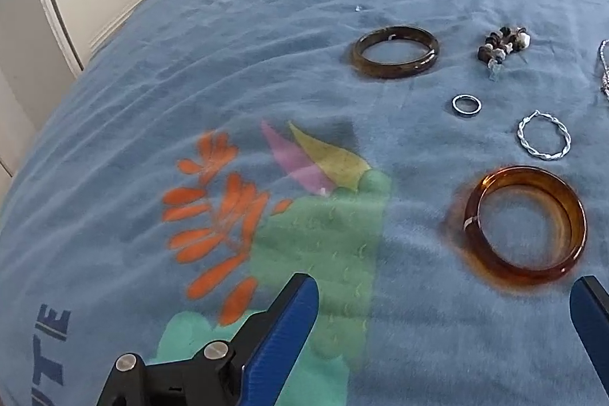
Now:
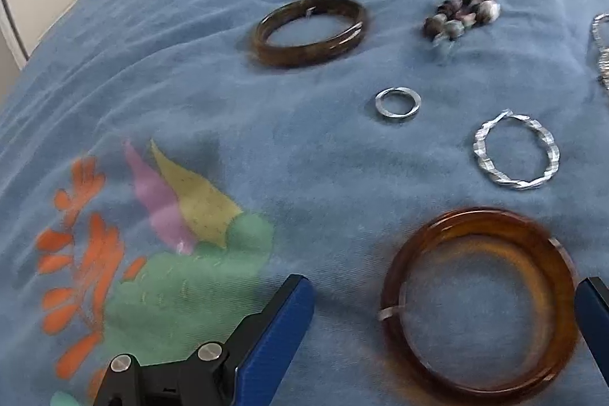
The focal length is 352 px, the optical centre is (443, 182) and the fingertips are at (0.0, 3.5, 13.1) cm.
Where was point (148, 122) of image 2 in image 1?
[280, 110]
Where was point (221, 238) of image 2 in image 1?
[355, 184]
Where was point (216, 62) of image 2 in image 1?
[326, 70]
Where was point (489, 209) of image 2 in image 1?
[528, 168]
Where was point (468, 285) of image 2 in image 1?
[516, 212]
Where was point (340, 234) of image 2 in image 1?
[438, 181]
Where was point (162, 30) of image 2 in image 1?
[264, 42]
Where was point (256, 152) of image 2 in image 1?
[379, 132]
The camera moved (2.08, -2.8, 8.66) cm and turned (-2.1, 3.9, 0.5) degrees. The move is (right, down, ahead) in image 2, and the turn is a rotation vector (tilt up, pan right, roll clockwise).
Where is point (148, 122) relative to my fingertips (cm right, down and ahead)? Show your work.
Match in image 1: (280, 110)
Lens distortion: too large to triangulate
Depth by eye: about 13.9 cm
Right of the camera: about -16.0 cm
Down from the camera: about -3.2 cm
Offset = (right, down, depth) - fingertips = (-16.0, -3.2, 13.9) - (0.0, 3.5, 13.1) = (-16.0, -6.7, 0.8) cm
Between the fingers? no
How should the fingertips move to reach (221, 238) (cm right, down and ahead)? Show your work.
Match in image 1: (355, 184)
Lens distortion: too large to triangulate
Depth by eye: about 11.9 cm
Right of the camera: about -8.8 cm
Down from the camera: about 2.3 cm
Offset = (right, down, depth) - fingertips = (-8.8, 2.3, 11.9) - (0.0, 3.5, 13.1) = (-8.8, -1.2, -1.2) cm
Between the fingers? no
